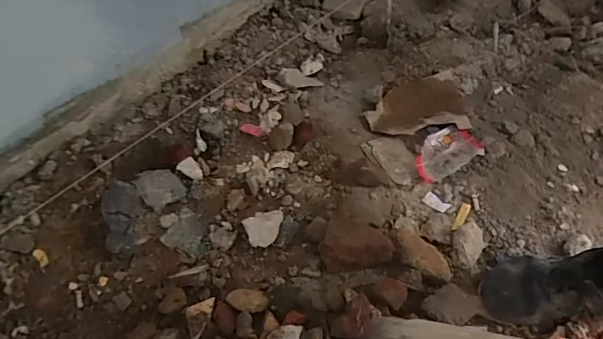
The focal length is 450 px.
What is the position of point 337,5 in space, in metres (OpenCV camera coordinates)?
(0.087, -0.393, 1.091)

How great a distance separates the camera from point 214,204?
0.837 m

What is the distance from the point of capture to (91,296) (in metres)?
0.752

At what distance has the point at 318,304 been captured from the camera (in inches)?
28.98

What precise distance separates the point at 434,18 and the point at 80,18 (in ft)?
2.500

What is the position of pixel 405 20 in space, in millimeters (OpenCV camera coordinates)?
(250, -358, 1091)

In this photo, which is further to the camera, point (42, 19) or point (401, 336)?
point (42, 19)

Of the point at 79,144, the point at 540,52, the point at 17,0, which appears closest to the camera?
the point at 17,0

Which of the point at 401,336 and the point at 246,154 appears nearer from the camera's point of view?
the point at 401,336

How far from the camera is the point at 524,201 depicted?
82.8 centimetres

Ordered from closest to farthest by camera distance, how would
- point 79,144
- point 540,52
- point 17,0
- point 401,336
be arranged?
1. point 401,336
2. point 17,0
3. point 79,144
4. point 540,52

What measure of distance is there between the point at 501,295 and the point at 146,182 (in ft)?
2.098

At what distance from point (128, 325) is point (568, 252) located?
0.750 m

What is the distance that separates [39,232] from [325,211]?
503 millimetres

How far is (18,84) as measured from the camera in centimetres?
76.1

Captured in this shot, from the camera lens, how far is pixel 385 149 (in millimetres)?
886

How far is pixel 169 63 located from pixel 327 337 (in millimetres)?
624

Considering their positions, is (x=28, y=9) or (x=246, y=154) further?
(x=246, y=154)

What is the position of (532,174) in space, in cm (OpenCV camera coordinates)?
(44.3, 1.0, 85.6)

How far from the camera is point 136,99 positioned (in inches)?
36.77

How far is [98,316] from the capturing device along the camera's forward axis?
74.4 cm

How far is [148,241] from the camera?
2.575 feet

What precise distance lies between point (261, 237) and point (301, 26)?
526 mm
